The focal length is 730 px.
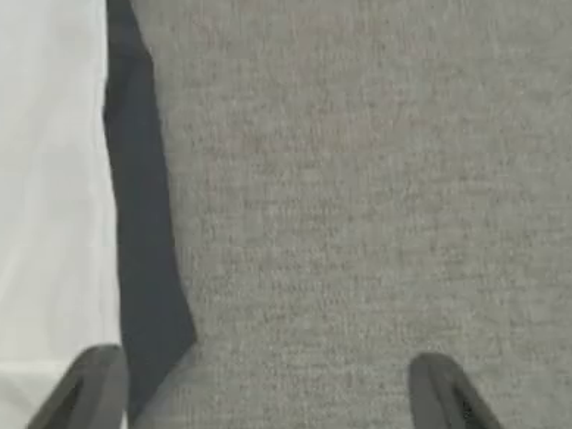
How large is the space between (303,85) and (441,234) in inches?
2.16

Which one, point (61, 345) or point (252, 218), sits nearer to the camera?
point (61, 345)

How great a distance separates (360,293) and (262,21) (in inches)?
3.35

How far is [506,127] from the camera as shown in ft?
0.599

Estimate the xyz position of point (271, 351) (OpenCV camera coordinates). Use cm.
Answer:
(-0.3, 3.1, 15.9)

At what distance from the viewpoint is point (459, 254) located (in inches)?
6.58

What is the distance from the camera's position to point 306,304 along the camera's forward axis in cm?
16.4

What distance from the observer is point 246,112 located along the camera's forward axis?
0.192 m

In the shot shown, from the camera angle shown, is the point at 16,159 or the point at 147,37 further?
the point at 147,37

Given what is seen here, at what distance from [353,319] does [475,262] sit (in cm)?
3.1

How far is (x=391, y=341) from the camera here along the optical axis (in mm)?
158

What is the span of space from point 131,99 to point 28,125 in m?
0.028

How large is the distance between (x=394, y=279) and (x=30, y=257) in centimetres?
8.1

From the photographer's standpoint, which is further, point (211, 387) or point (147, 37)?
point (147, 37)

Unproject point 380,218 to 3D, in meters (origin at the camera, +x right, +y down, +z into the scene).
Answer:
(0.022, 0.001, 0.174)

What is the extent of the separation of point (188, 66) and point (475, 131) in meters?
0.077

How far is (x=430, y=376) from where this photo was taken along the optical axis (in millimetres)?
100

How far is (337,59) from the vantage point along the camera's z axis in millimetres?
197

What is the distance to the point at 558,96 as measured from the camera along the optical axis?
0.610 feet

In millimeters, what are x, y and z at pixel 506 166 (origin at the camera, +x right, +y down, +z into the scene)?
(52, -11, 177)

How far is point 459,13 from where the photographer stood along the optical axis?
0.201 meters
